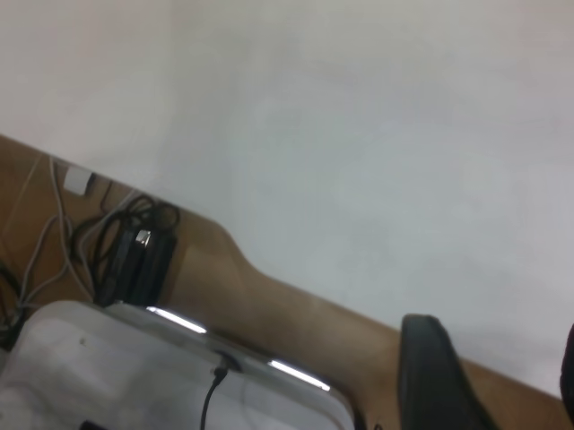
In three-dimensional space, how far apart are point (323, 38) and point (20, 63)? Use millimetres. Just the number.
273
Estimate the distance from the camera to point (476, 33). Use millimetres. Just the number.
437
Point (298, 69) or point (193, 222): which one is nearer the camera?
point (298, 69)
How far back from the lens is point (20, 63)? Use millimetres. Just the number.
496
For this image, determine the depth of point (209, 53). Use millimetres. Just the number.
469
Point (277, 156) and point (193, 222): distance? Use millimetres. Just the number.
1014
